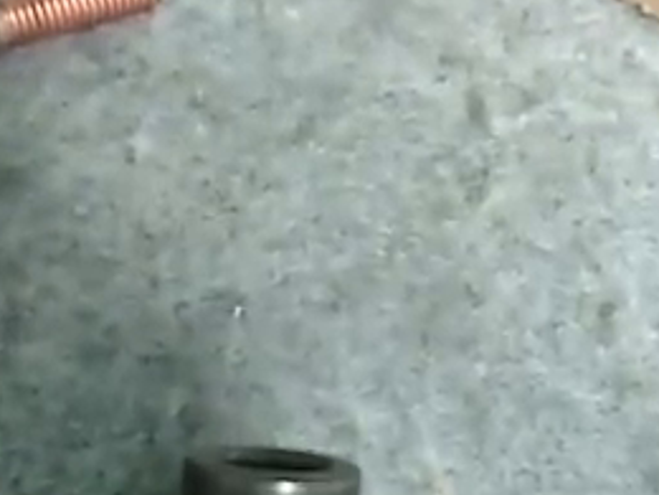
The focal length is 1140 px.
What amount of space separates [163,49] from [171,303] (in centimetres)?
4.6

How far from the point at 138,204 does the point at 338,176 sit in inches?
1.32

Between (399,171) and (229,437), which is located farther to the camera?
(399,171)

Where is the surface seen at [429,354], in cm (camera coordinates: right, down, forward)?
(1.6, 1.7, 17.9)

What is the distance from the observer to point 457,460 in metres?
0.172

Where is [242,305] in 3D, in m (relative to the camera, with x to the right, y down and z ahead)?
(-0.014, 0.009, 0.177)

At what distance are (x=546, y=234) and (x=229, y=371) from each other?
6.0 cm

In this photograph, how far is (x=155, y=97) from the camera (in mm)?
192

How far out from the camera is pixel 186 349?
0.566 ft

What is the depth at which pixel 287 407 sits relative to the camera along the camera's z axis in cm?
17.1

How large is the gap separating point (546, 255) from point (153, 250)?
0.065 m

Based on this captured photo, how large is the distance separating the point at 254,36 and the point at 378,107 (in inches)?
0.97

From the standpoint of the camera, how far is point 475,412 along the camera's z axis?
176mm

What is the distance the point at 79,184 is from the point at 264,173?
0.097 ft

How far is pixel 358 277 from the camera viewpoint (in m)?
0.183

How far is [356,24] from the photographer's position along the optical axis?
8.12 inches

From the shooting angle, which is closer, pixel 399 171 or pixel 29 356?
pixel 29 356

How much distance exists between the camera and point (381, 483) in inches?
6.59

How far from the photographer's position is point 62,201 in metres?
0.180

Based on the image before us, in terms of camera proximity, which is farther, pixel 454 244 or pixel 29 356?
pixel 454 244

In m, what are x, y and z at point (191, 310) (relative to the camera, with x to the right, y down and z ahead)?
(-0.021, 0.010, 0.176)
